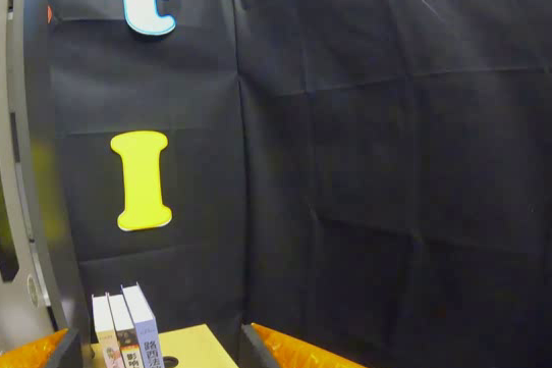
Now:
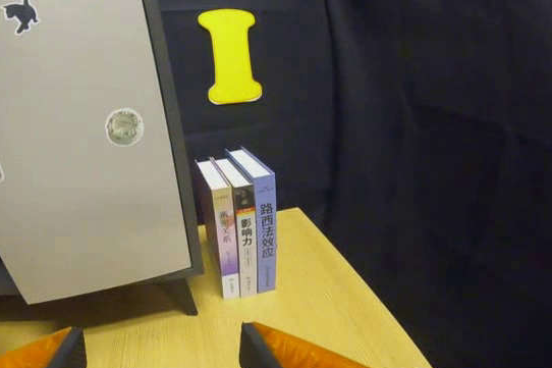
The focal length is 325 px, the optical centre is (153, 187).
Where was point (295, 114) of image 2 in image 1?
[204, 237]
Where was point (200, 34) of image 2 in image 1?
[111, 158]
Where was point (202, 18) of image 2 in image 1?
[114, 142]
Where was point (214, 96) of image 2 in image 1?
[123, 223]
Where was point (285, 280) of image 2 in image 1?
out of view
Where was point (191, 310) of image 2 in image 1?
out of view
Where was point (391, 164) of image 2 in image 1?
[302, 276]
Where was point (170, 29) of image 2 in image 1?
[80, 153]
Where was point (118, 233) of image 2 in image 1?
hidden
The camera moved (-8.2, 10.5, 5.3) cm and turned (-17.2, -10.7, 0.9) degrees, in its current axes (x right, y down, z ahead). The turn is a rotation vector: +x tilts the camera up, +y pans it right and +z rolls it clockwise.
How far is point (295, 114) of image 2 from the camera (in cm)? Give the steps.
In image 1: (204, 237)
Lens distortion: too large to triangulate
Depth ~ 85.3 cm
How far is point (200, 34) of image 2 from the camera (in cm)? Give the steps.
In image 1: (111, 158)
Lens distortion: too large to triangulate
Depth ~ 72.8 cm
